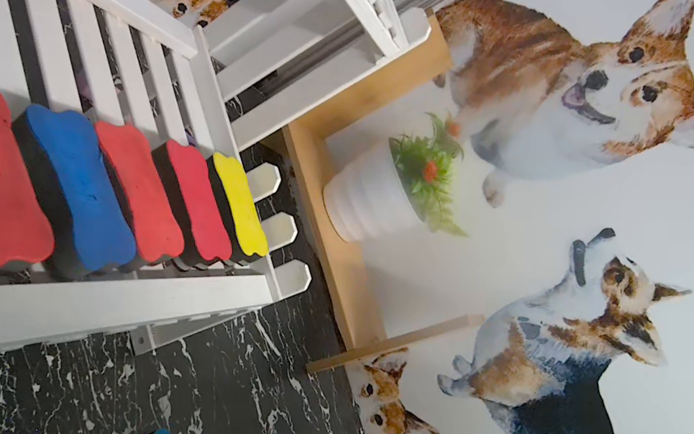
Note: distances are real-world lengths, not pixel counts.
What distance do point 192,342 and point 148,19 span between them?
0.27 meters

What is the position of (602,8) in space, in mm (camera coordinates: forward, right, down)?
(767, 336, -260)

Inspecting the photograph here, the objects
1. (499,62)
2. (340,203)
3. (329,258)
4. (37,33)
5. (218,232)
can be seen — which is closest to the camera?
(37,33)

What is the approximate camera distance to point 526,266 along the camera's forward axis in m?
0.75

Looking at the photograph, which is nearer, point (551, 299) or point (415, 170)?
point (415, 170)

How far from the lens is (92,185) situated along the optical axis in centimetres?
19.9

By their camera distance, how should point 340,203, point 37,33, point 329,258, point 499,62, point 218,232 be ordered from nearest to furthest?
1. point 37,33
2. point 218,232
3. point 329,258
4. point 340,203
5. point 499,62

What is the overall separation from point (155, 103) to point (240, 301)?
140mm

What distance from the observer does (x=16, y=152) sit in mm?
169

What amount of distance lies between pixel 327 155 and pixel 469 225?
248mm

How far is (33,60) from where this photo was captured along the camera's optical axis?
0.730ft

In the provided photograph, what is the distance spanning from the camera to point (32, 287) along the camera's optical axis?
16.4cm

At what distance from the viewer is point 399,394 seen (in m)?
0.79

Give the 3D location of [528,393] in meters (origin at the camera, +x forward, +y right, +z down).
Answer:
(0.727, 0.252, 0.241)

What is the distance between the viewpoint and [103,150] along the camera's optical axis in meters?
0.22

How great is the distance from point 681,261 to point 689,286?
0.03m

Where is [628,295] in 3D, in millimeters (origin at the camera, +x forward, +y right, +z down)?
(704, 360, 103)

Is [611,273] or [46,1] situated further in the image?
[611,273]

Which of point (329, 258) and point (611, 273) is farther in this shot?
point (611, 273)

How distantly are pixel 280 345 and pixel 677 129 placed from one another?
571 millimetres

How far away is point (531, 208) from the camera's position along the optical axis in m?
0.76

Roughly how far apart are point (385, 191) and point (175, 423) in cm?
39.8

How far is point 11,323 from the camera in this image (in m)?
0.15
